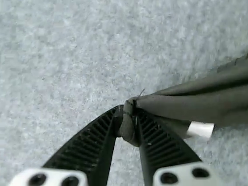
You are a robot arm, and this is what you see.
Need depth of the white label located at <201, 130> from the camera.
around 14.8 centimetres
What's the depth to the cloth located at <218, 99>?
around 13.9 centimetres
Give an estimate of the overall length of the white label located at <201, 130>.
around 1.8 centimetres
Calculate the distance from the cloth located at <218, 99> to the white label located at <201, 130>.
around 2.7 centimetres
